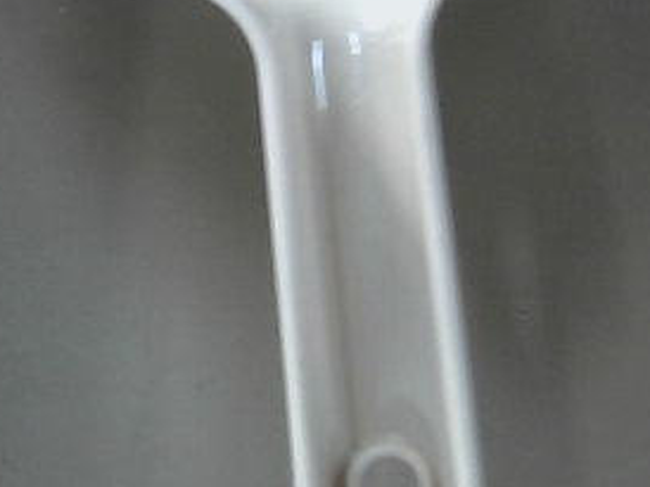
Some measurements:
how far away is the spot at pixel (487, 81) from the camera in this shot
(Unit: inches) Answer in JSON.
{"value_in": 9.2}
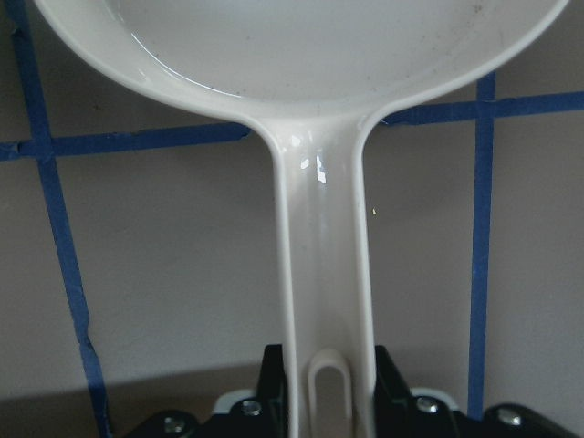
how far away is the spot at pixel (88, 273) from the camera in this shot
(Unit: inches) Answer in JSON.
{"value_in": 9.4}
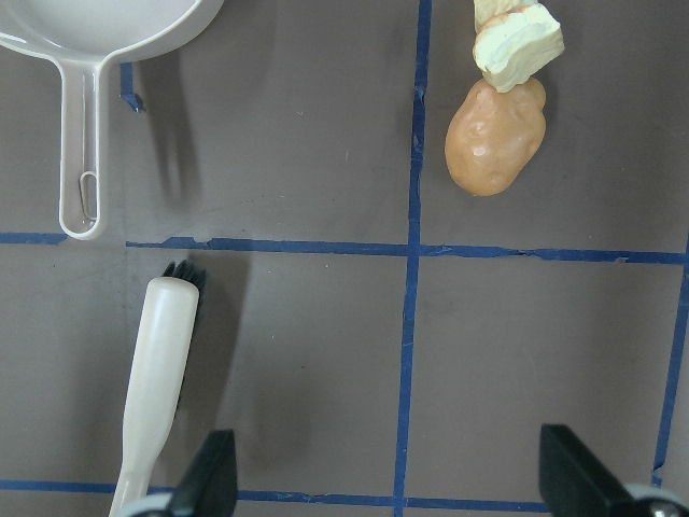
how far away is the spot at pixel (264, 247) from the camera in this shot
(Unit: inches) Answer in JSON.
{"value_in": 17.0}
